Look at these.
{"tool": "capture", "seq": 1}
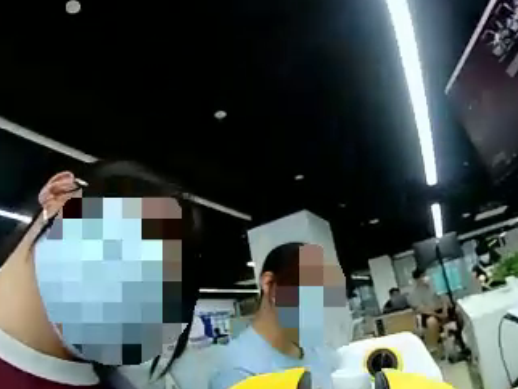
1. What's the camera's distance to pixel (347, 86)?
Around 2.77 m.
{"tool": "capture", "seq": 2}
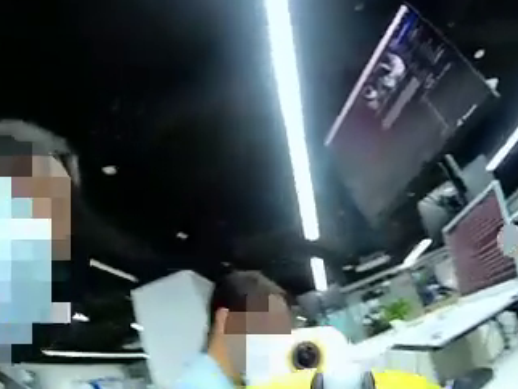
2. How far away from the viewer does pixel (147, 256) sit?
Around 4.27 m.
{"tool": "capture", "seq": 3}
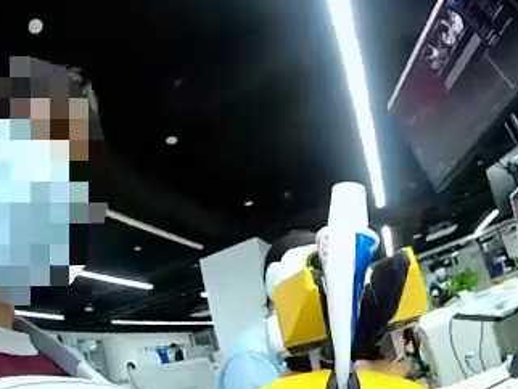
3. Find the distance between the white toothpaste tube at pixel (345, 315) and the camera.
Around 0.11 m.
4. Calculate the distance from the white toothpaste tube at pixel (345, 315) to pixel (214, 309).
Around 5.05 m.
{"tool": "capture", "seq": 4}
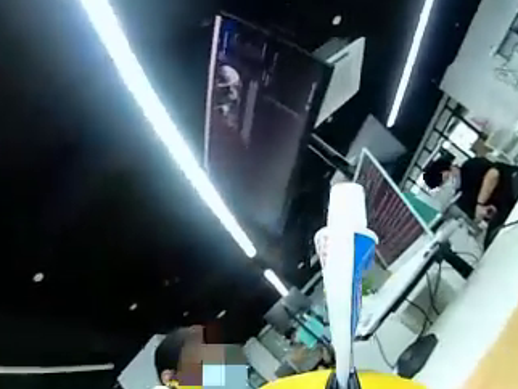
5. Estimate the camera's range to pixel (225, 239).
Around 4.30 m.
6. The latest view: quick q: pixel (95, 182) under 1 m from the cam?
Nope.
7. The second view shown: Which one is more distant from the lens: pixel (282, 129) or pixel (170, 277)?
Pixel (170, 277).
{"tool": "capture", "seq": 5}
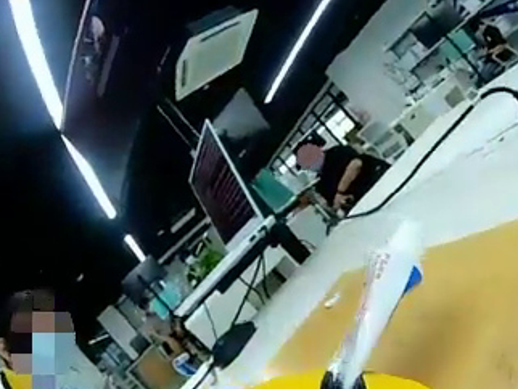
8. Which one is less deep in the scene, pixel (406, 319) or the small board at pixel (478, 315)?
The small board at pixel (478, 315).
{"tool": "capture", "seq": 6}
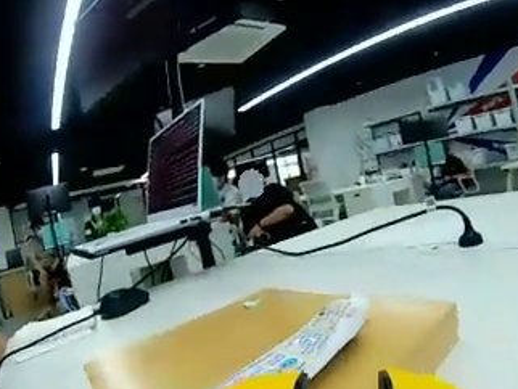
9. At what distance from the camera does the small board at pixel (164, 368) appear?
Around 0.21 m.
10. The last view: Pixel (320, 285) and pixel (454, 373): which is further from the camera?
Pixel (320, 285).
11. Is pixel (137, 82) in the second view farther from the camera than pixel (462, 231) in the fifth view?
Yep.
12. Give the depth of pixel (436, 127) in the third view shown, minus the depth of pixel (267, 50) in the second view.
-1.42 m.
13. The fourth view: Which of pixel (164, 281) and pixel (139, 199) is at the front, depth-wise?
Pixel (139, 199).
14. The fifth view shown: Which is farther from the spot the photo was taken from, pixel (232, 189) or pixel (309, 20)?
Pixel (309, 20).
